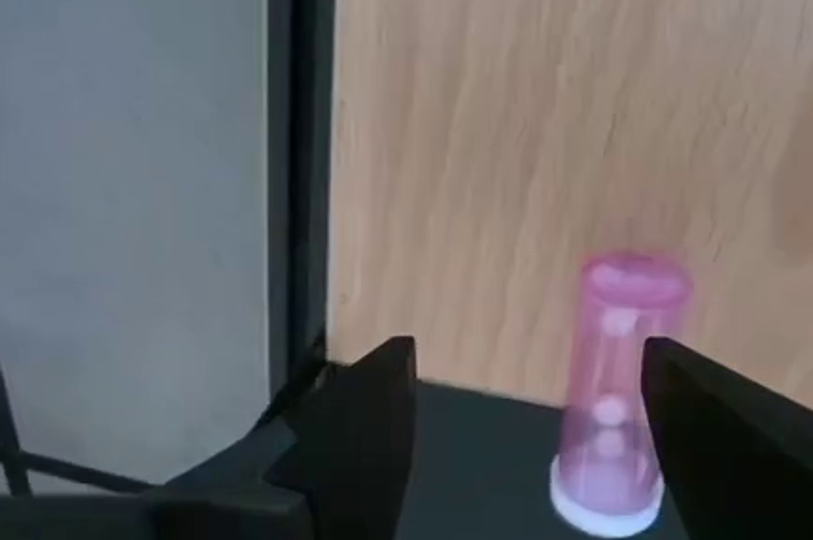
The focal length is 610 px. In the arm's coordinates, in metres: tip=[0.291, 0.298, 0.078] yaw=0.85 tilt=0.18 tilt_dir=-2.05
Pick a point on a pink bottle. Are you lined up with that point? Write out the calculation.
Pink bottle: at (621, 389)
Going straight down, the gripper lands at: (555, 294)
Offset right in the picture ≈ 0.016 m
Offset up in the picture ≈ -0.022 m
Picture right, in the arm's axes = (cos(yaw), sin(yaw)) = (cos(0.85), sin(0.85)) = (0.660, 0.751)
Picture up, in the arm's axes = (-sin(yaw), cos(yaw)) = (-0.751, 0.660)
Move = offset right · picture right + offset up · picture up = 0.016 · (0.660, 0.751) + (-0.022) · (-0.751, 0.660) = (0.027, -0.003) m
Goal = tip + move = (0.291, 0.298) + (0.027, -0.003) = (0.318, 0.295) m
Length of the move = √(0.027² + (-0.003)²) = 0.027 m
Lined up (within 0.02 m)? 0.027 ≥ 0.02, so no
